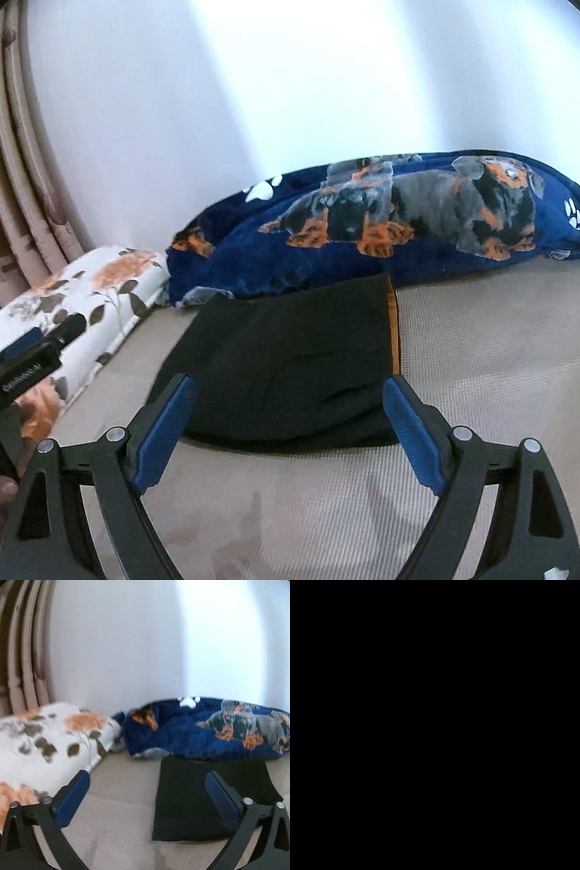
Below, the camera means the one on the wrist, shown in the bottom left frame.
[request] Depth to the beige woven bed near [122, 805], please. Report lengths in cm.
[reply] 26.8
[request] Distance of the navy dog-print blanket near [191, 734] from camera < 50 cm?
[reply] Yes.
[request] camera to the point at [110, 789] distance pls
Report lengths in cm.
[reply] 31.5
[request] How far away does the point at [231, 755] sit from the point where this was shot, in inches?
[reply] 14.0
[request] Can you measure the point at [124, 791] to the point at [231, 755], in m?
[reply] 0.332
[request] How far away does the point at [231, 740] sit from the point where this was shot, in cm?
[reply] 35.5
